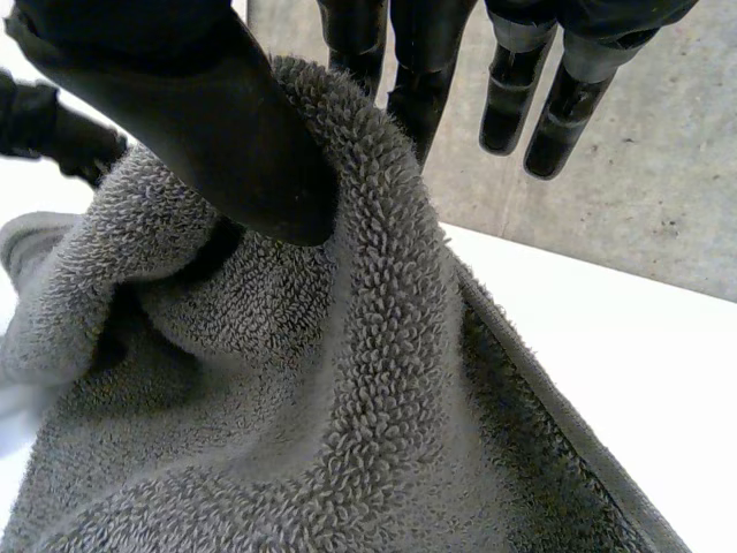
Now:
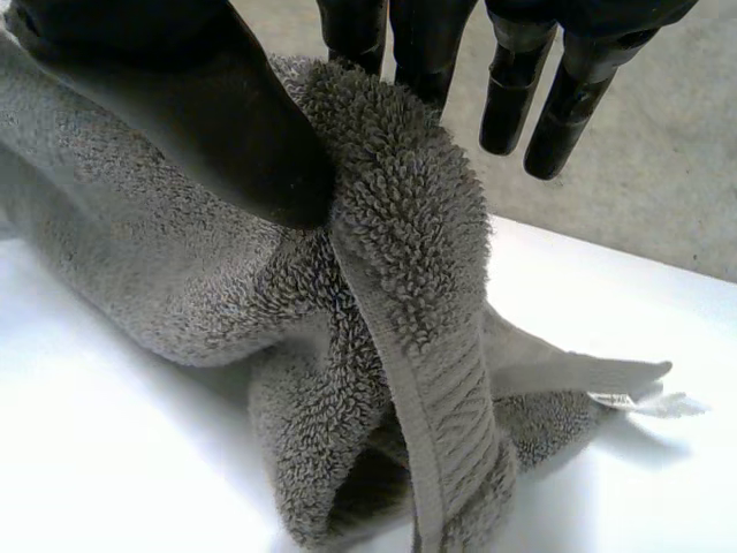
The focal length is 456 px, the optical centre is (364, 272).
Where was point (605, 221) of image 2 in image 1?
[730, 274]
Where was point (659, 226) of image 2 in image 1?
out of view
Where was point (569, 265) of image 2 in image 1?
[700, 326]
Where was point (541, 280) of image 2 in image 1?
[677, 346]
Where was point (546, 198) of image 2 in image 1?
[657, 247]
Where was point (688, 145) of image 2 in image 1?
out of view
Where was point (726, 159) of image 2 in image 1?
out of view
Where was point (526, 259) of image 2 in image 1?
[650, 319]
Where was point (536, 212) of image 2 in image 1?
[644, 262]
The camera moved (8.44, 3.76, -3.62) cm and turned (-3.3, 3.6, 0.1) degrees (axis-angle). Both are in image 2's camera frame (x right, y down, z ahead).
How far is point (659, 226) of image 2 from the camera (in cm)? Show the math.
Same point in image 1: out of view, so can't triangulate
Depth by eye ≈ 57.7 cm
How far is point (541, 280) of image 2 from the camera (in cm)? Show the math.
Same point in image 1: (677, 346)
Lens distortion: small
Corrected for the turn = (677, 346) rotated by (3.3, -3.6, -0.1) degrees = (635, 316)
Shift in x = 635 − 541 = 94 px
Pixels from centre = 635 − 364 = 271 px
Depth = (focal length × move right − pixels from centre × move ahead) / shift = (456 × 8.44 − 271 × (-3.62)) / 94 = (3848.64 − (-981.02)) / 94 = 4829.66 / 94 = 51.4 cm
